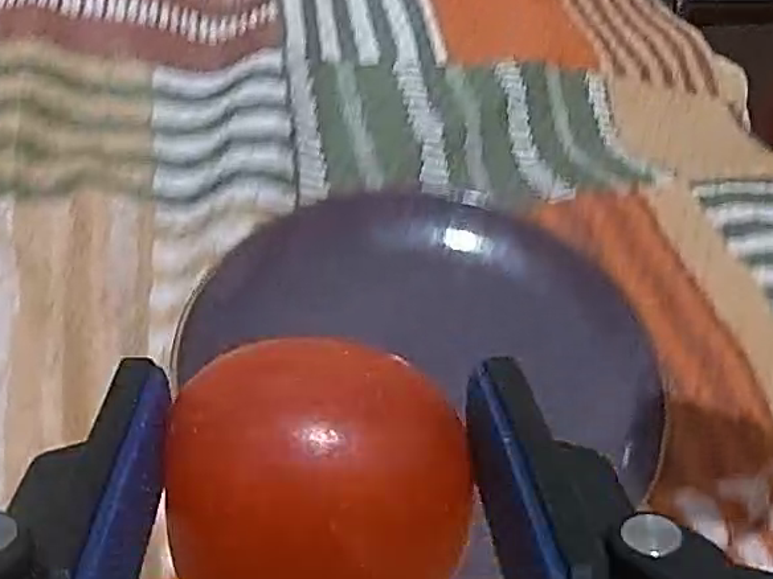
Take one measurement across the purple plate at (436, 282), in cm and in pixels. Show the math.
Real size ≈ 19.3 cm
Edges: (217, 267), (660, 378)
Apparent size = √((660 - 217)² + (378 - 267)²) = 457 px
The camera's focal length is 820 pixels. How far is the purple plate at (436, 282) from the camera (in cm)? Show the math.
Depth = focal length · real size / apparent size = 820 · 19.3 / 457 = 34.6 cm
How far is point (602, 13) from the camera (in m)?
0.597
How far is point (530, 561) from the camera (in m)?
0.080
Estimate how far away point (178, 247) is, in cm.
36.9
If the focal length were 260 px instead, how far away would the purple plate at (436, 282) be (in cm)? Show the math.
Depth = focal length · real size / apparent size = 260 · 19.3 / 457 = 11.0 cm
